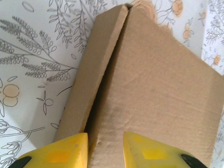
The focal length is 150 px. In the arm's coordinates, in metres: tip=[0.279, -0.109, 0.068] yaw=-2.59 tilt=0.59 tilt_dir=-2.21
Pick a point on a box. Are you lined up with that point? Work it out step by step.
Box: at (155, 88)
Spot straight below the gripper: (104, 137)
Gap right in the image ≈ 0.050 m
Gap up in the image ≈ 0.023 m
Image right, in the arm's axes = (cos(yaw), sin(yaw)) = (cos(-2.59), sin(-2.59)) = (-0.852, -0.524)
Image up, in the arm's axes = (-sin(yaw), cos(yaw)) = (0.524, -0.852)
Move = gap right × image right + gap up × image up = 0.050 × (-0.852, -0.524) + 0.023 × (0.524, -0.852) = (-0.031, -0.046) m
Target = tip + move = (0.279, -0.109) + (-0.031, -0.046) = (0.248, -0.155) m
Length of the move = √((-0.031)² + (-0.046)²) = 0.055 m
Lined up (within 0.02 m)? 0.055 ≥ 0.02, so no
